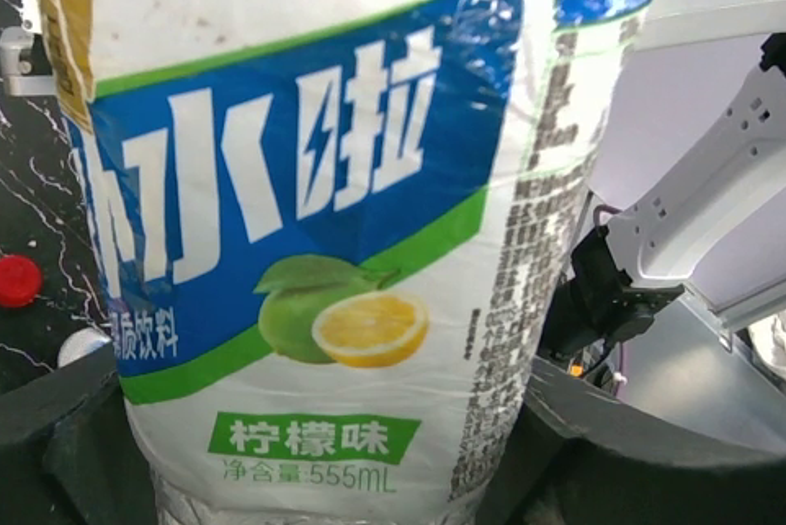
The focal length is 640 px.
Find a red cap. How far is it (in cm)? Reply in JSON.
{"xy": [15, 277], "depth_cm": 40.3}
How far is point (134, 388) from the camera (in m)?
0.081
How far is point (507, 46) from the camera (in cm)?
5.4
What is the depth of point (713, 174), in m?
0.436
